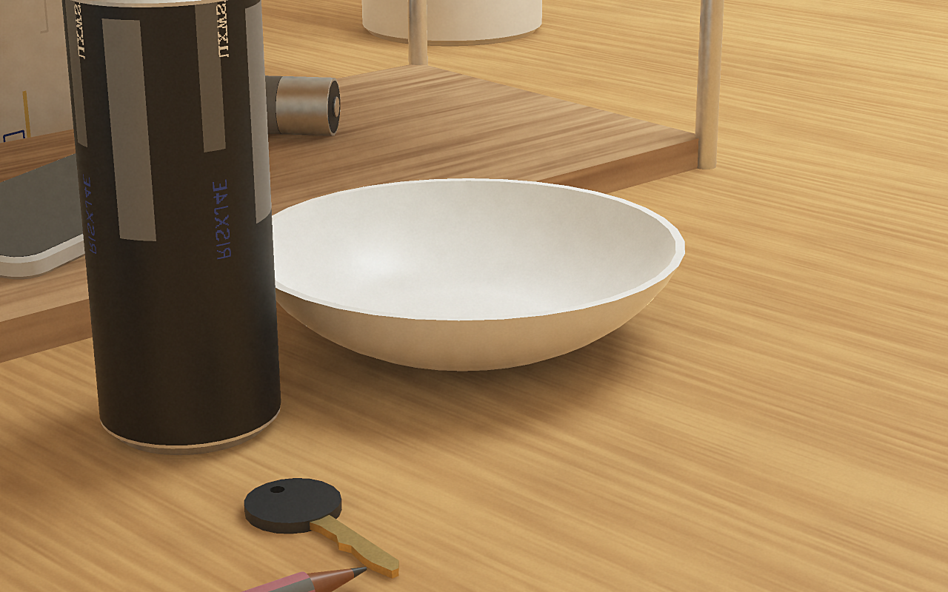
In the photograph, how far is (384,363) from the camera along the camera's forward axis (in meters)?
0.541

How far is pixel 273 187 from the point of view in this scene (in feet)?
2.222

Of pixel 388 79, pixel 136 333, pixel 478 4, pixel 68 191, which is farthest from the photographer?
pixel 478 4

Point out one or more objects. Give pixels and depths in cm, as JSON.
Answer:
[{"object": "key", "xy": [310, 514], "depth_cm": 43.7}]

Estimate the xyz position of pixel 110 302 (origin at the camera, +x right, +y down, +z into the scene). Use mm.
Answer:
(-100, 2, 463)

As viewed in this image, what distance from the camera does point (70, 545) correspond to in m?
0.429

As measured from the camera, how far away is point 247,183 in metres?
0.458

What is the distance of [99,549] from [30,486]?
0.044 metres

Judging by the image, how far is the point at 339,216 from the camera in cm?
60.2

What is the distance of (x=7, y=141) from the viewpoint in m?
0.746

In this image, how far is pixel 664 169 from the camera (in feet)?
2.414

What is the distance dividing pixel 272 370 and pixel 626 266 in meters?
0.147

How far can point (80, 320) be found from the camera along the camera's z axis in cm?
55.8

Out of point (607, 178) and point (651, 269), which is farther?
point (607, 178)

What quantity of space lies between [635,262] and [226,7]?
0.192 metres

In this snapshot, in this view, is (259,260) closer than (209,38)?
No

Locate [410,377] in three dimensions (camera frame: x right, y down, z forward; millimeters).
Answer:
(-20, 26, 530)

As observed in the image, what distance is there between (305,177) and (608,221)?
0.152m
